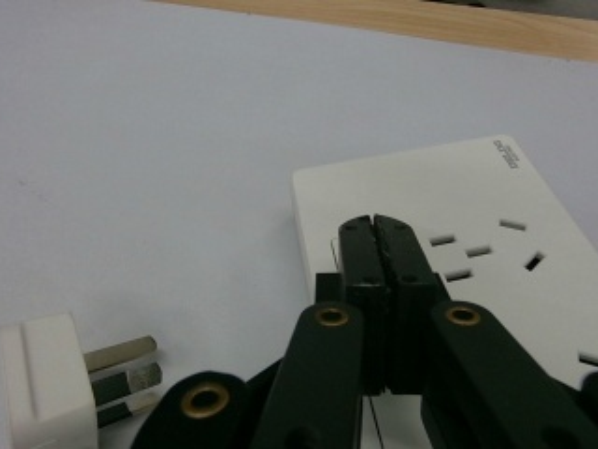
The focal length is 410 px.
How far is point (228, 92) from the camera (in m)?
0.22
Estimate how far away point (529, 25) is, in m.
0.29
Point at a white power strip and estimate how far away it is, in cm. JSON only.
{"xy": [511, 253], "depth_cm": 12.0}
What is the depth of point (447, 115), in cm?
20.0
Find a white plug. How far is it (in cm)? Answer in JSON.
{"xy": [55, 403], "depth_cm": 9.0}
